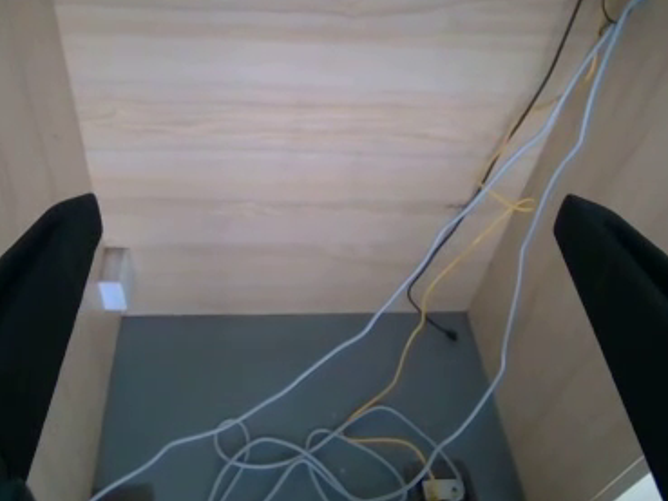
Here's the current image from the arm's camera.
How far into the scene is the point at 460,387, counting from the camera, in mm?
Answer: 1242 mm.
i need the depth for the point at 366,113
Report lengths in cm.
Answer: 94.3 cm.
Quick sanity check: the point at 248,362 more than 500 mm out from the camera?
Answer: Yes.
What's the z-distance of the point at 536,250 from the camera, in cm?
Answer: 107.5 cm.
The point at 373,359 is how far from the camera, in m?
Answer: 1.253 m.
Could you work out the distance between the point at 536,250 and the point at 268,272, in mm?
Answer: 490 mm.
